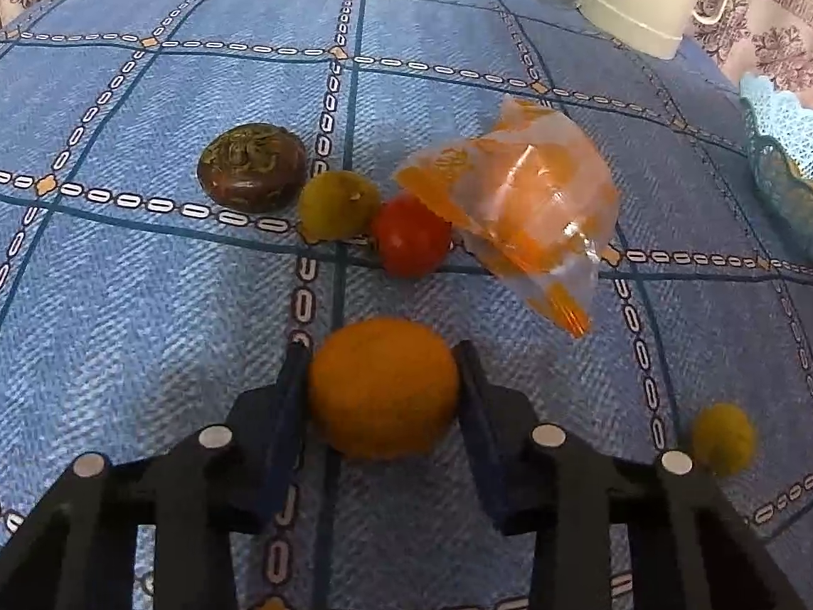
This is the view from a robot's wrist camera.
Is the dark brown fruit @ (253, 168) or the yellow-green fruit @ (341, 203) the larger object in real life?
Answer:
dark brown fruit
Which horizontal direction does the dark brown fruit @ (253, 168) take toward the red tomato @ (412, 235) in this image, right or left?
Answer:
right
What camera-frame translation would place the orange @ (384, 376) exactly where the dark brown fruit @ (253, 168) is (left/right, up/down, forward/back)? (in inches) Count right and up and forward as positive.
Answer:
[-1.8, 2.2, 2.2]
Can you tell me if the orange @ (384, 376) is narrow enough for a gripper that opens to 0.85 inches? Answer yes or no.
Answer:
no
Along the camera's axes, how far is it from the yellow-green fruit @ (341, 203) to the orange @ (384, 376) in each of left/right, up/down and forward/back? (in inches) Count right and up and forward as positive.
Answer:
[0.6, -1.7, -2.0]
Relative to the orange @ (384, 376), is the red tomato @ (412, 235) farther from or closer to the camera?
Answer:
farther
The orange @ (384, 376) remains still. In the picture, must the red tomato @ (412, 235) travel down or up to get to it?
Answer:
down
